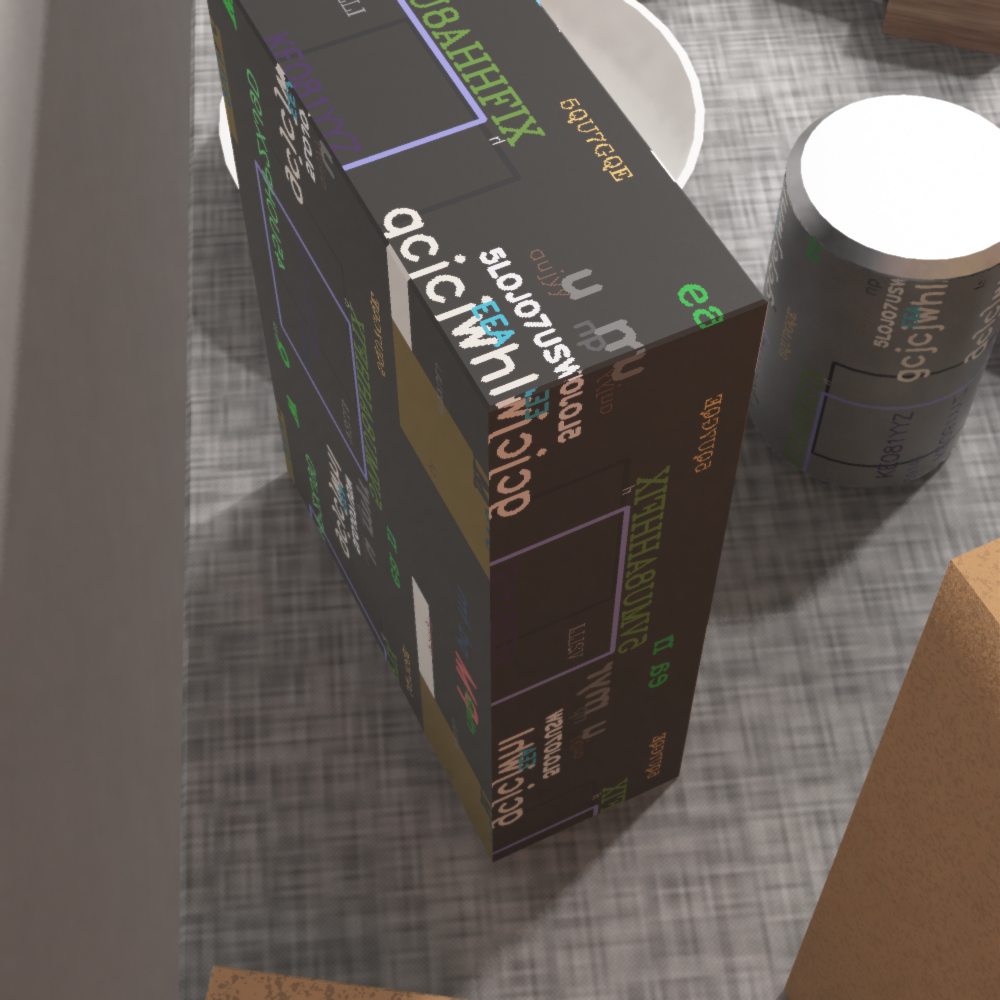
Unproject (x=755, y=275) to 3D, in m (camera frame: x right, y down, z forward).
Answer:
(0.092, -0.081, 0.637)

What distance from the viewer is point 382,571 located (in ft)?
1.63

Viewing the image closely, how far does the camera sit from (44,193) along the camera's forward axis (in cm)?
95.8

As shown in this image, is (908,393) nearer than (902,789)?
No

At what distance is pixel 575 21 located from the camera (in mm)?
673

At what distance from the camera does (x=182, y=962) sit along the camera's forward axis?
493 mm

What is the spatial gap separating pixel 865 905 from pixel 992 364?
0.27 metres

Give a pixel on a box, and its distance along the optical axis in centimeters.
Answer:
(495, 381), 33.6 centimeters

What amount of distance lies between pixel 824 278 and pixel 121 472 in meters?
0.72

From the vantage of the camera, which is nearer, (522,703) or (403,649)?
(522,703)

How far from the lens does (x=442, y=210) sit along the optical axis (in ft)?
1.19

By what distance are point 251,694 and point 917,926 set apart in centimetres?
23.2

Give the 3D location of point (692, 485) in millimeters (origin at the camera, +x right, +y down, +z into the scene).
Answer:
(43, -3, 391)

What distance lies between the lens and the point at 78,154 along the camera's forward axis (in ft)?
3.52

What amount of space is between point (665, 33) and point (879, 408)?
186mm

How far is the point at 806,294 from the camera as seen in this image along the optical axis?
523 millimetres

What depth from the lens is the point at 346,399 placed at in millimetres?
452

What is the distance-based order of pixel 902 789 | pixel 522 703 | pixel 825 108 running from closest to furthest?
pixel 902 789 → pixel 522 703 → pixel 825 108
